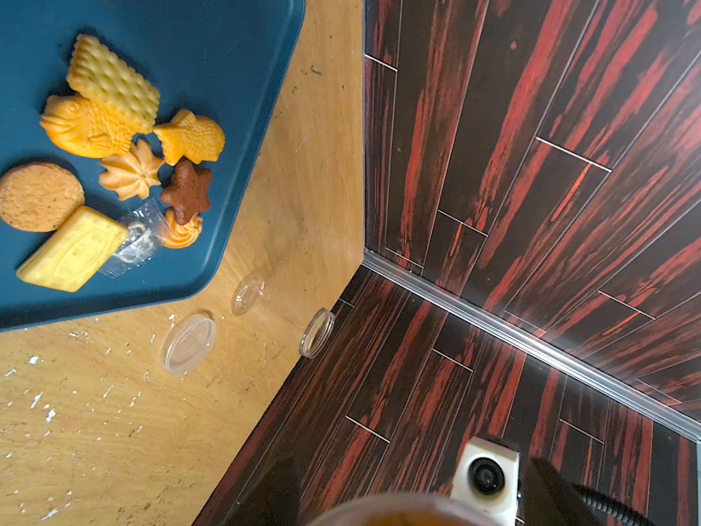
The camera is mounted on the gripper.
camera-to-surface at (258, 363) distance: 64.2 cm
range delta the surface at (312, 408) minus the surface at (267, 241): 30.2 cm
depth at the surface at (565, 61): 38.4 cm
